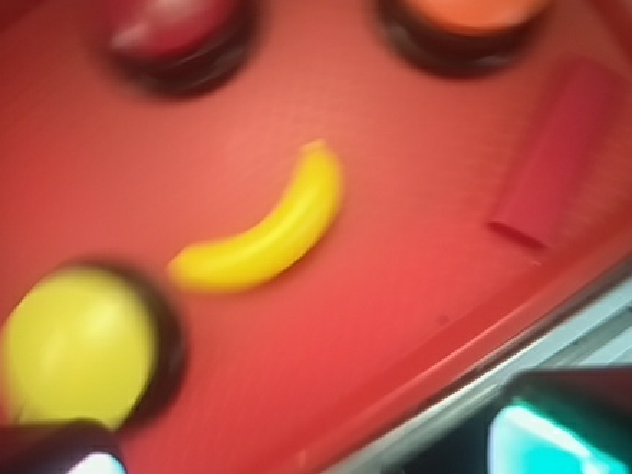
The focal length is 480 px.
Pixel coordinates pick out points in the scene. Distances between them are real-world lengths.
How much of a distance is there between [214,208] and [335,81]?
9.1 cm

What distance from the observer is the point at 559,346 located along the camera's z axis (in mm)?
222

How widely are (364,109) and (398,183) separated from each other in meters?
0.04

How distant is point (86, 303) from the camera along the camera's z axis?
0.670ft

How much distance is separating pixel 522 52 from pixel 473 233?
3.91 inches

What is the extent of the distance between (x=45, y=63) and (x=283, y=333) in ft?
0.65

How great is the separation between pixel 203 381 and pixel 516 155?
0.20 meters

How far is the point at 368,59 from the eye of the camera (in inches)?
10.00

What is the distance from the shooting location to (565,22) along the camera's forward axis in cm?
25.1

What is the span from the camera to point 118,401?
0.20 metres

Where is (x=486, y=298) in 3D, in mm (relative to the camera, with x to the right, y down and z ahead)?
(85, 30, 234)

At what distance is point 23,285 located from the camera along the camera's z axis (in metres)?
0.24

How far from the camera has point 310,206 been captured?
231 mm

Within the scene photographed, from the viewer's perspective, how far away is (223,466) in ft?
0.75

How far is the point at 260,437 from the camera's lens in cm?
22.9

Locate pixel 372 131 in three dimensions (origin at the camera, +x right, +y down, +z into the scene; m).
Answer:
(0.029, -0.054, 0.249)

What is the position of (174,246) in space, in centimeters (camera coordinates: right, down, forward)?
(-7.3, 0.5, 24.4)

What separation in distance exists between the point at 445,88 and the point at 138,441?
0.791ft
